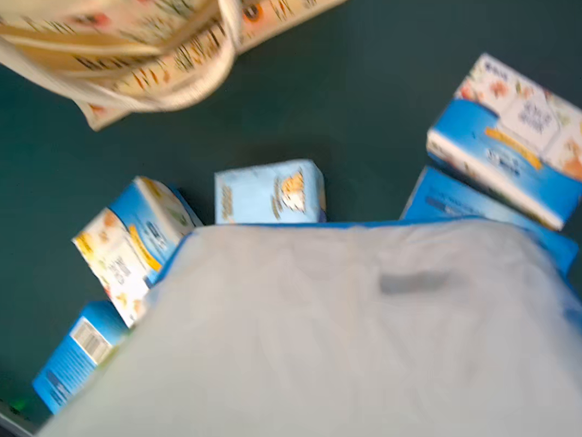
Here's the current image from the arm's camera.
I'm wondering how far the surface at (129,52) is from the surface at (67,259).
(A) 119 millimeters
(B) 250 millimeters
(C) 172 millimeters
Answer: (B)
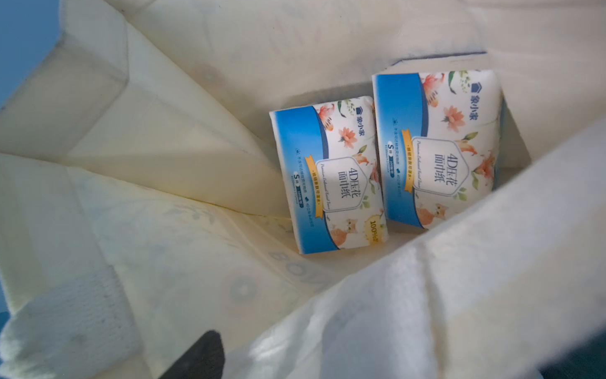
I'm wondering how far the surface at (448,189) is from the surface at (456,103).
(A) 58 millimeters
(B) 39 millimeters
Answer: (A)
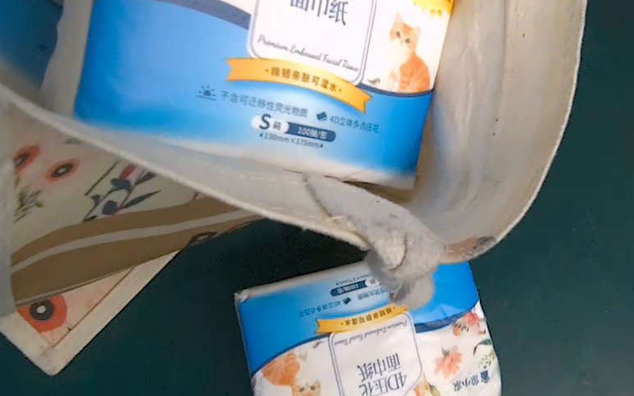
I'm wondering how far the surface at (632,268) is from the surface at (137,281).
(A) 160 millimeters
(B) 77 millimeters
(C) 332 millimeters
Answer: (C)
